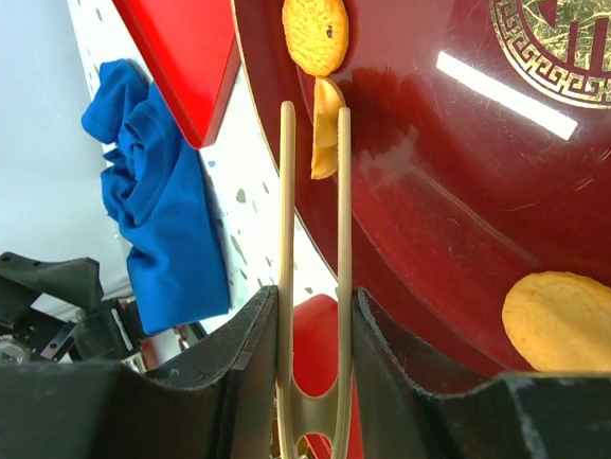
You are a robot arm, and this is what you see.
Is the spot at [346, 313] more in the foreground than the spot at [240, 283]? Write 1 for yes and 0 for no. 1
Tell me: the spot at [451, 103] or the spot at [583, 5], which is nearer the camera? The spot at [583, 5]
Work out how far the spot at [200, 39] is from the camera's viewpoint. Approximately 286 millimeters
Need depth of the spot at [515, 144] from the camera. Approximately 131 millimeters
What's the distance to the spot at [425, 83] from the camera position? Approximately 151 millimeters
